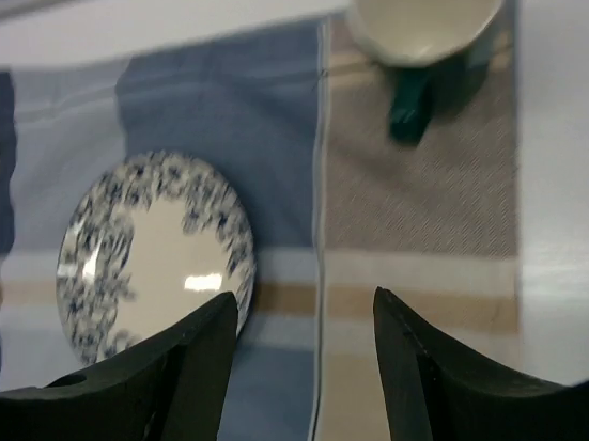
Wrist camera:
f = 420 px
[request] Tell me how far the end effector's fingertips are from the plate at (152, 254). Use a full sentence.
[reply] From the fingertips, the distance to the plate at (152, 254) comes to 28.1 cm.
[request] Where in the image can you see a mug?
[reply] (430, 18)
